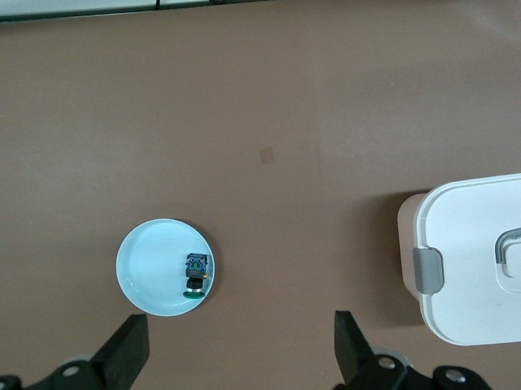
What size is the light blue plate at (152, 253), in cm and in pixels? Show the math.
True size ≈ 18.3 cm
Edge pixels: (116, 267), (214, 267)
Apparent size = 214 - 116 = 98 px
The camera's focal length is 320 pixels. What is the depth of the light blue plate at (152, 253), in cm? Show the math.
Depth = focal length · true size / apparent size = 320 · 18.3 / 98 = 59.8 cm
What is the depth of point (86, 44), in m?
0.58
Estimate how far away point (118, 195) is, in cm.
59.5
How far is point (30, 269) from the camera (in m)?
0.61
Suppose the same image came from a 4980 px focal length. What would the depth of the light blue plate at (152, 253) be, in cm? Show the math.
Depth = focal length · true size / apparent size = 4980 · 18.3 / 98 = 929.9 cm
